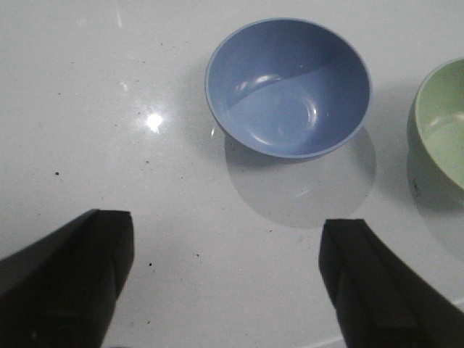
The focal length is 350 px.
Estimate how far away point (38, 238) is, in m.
0.29
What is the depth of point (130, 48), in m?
0.37
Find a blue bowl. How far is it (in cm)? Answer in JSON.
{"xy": [288, 85], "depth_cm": 34.4}
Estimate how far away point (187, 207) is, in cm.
30.2
